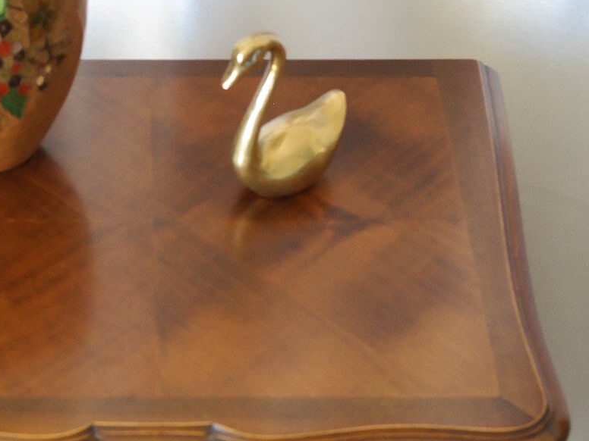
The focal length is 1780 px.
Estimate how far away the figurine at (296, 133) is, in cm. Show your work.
Endpoints: (273, 35), (273, 197)
True size ≈ 9.2 cm
Size in the image = 197 - 35 = 162 px
Distance from the camera = focal length * true size / size in the image = 1780 * 9.2 / 162 = 101.1 cm
